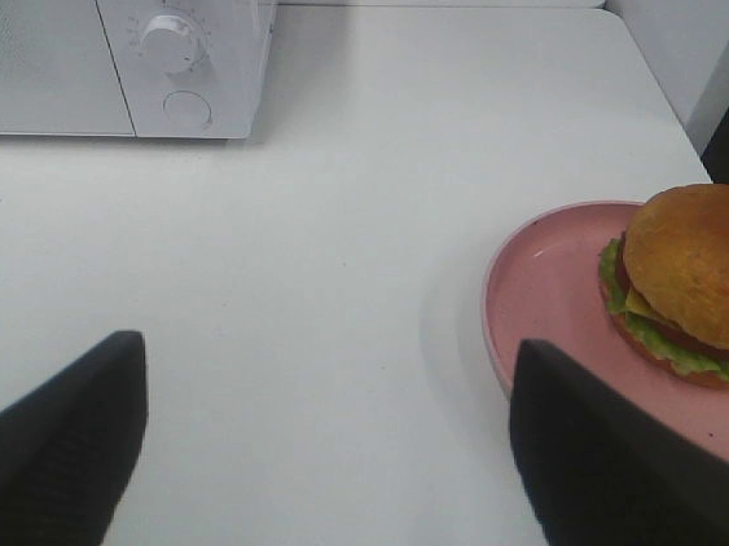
(1) how much distance between gripper fingers and the pink plate @ (543, 300)
Use inches.
Solution: The pink plate @ (543, 300) lies roughly 12.5 inches from the fingertips.
(2) What is the depth gap between the gripper fingertips and the burger @ (693, 276), along the approach direction only (inches)?
Solution: The approach-axis offset between the TCP and the burger @ (693, 276) is 7.2 inches.
(3) How far laterally do the gripper fingers have to travel to be aligned with the burger @ (693, 276) (inches)?
Solution: The off-center distance of the burger @ (693, 276) from the gripper centerline is 7.1 inches to the right.
